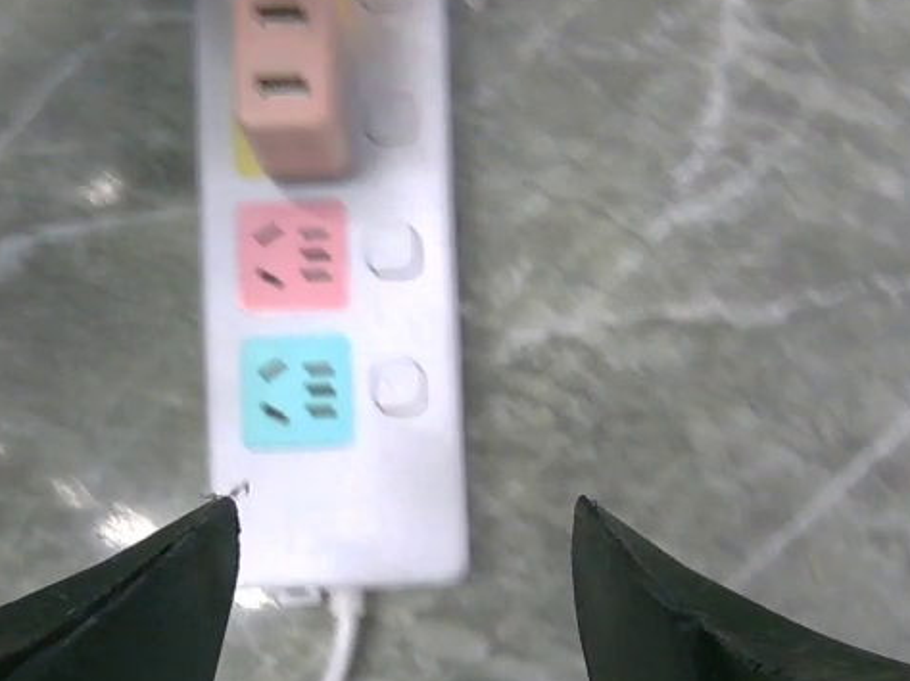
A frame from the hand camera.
Would you be wrong to say the teal socket is in neither the centre nor the right of the picture?
Answer: no
Should the camera pan right to bring the salmon adapter to the centre of the shot?
Answer: no
Which way should the wrist camera pan, right or left, to push the teal socket out of the image soonest?
Answer: right
Suppose the salmon adapter and a cup placed at the exact middle of the image trade positions. Which way does the cup travel, right or left?
Answer: left
